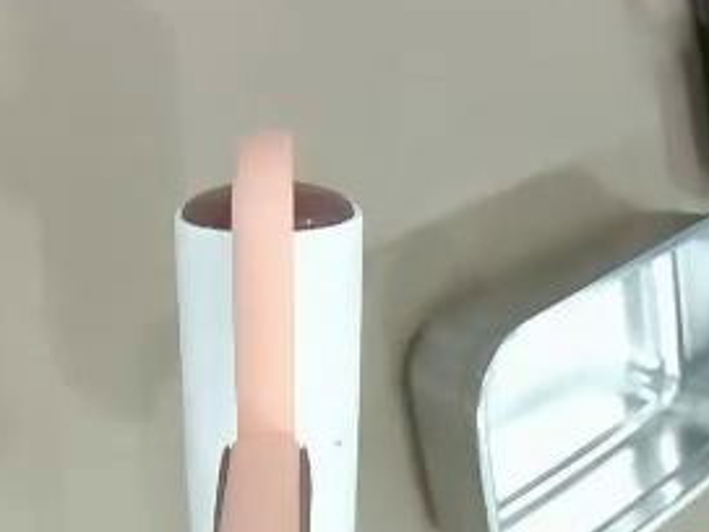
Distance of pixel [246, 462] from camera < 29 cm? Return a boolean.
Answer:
True
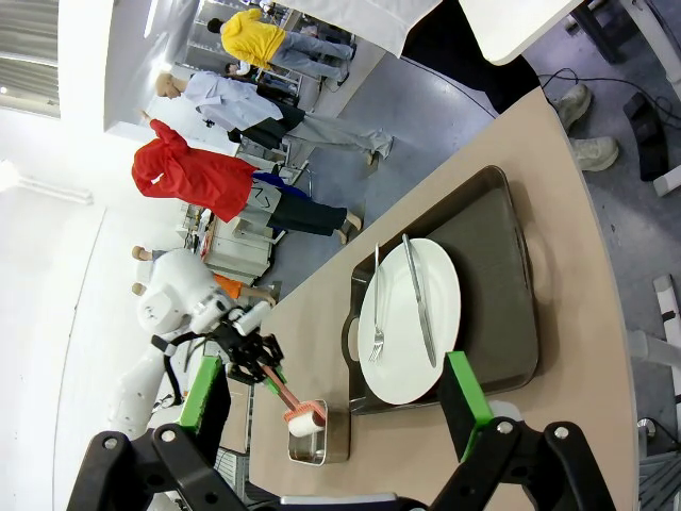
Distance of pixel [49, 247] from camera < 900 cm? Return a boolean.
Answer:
True
